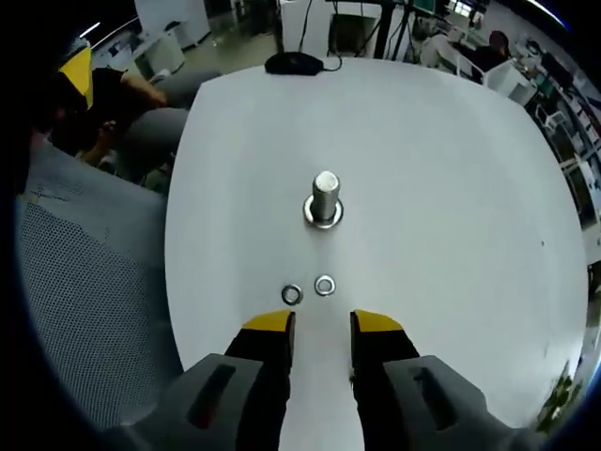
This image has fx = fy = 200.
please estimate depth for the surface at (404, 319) ~16.4 centimeters.
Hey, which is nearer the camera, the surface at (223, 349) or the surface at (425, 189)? The surface at (223, 349).
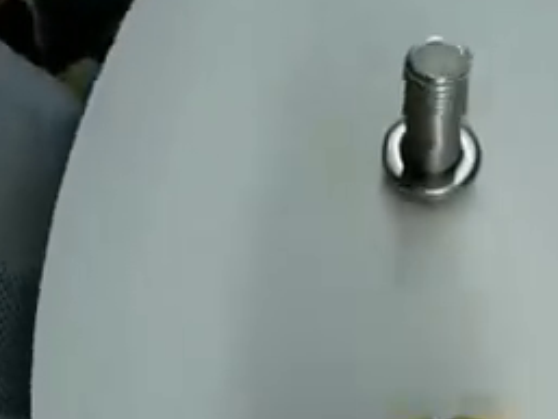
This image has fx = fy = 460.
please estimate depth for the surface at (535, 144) ~16.8 centimeters.
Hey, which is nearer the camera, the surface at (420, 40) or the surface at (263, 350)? The surface at (263, 350).
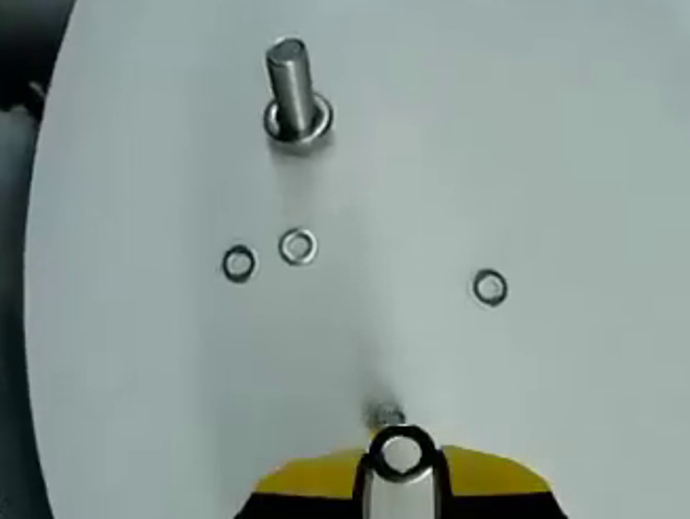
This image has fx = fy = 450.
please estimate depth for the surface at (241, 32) ~27.2 centimeters.
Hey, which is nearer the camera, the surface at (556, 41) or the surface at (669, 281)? The surface at (669, 281).
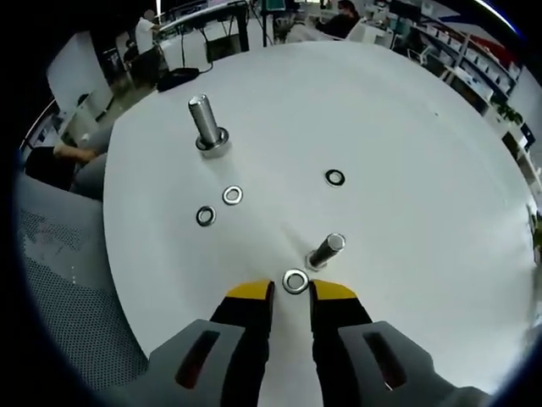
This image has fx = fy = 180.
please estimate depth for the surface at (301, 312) ~11.2 centimeters.
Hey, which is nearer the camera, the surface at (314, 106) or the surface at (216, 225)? The surface at (216, 225).
